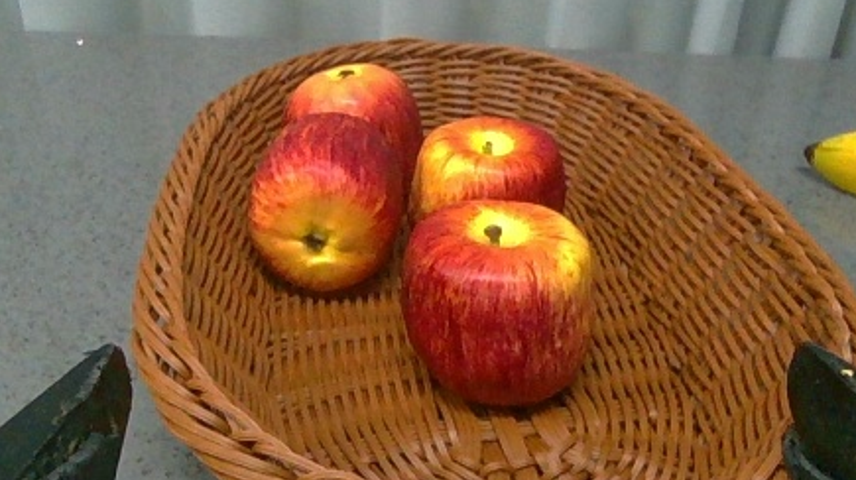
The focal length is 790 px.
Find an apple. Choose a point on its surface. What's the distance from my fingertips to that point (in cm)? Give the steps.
Where the fingertips would meet: at (443, 358), depth ≈ 10.2 cm
Apple: at (496, 270), depth ≈ 25.7 cm
Forward = object depth - fingertip depth = 25.7 - 10.2 = 15.5 cm
Right of the fingertips ≈ 3.1 cm
Down from the fingertips ≈ 0.4 cm
Total distance = √(forward² + right² + down²) = √(15.5² + 3.1² + 0.4²) = 15.8 cm
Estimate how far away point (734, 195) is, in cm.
31.9
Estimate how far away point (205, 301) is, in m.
0.279
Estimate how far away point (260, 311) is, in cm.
32.0
